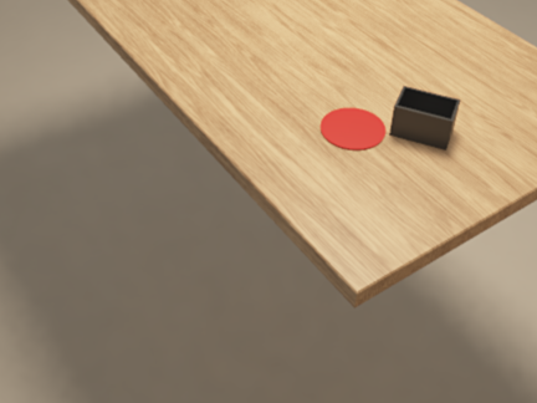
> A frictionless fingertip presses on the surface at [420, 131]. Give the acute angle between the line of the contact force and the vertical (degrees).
About 90 deg.
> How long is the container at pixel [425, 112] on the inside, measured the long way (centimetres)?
About 7.7 cm.
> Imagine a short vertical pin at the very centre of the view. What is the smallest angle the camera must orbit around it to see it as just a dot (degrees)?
About 45 deg.
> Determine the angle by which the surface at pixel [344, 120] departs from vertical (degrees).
About 90 deg.
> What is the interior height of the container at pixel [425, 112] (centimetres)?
About 4.9 cm.
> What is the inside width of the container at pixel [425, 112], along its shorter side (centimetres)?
About 4.8 cm.
